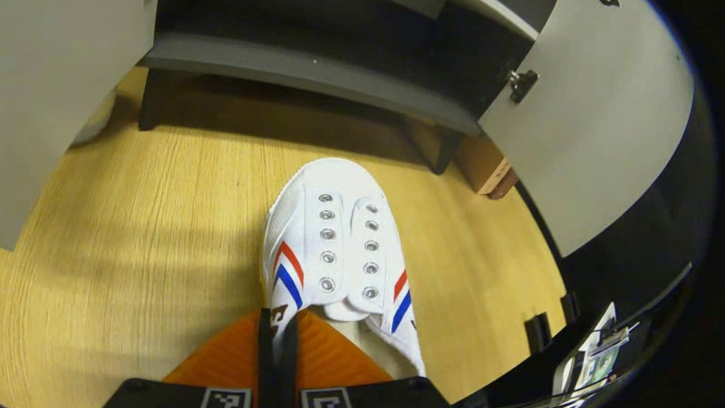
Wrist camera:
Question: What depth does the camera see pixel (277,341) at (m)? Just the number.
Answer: 0.099

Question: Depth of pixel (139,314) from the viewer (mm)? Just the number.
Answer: 151

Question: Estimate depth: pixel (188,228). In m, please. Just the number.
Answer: 0.211

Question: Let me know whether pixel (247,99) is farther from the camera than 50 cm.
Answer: No.

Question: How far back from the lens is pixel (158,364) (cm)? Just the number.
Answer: 13.8

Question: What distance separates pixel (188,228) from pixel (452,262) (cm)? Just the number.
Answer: 28.9

